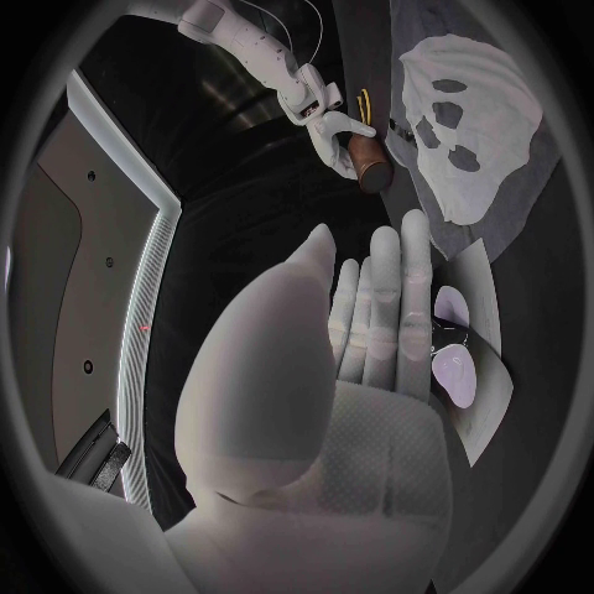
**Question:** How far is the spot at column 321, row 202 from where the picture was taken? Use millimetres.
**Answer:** 875 mm

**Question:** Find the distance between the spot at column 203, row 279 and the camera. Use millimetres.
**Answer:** 986 mm

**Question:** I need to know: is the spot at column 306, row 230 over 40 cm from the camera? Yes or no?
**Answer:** Yes

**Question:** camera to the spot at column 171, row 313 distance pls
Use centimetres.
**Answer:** 102.1 cm

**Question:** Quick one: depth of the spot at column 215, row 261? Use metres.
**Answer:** 0.985 m

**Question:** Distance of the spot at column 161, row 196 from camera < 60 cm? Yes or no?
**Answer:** No

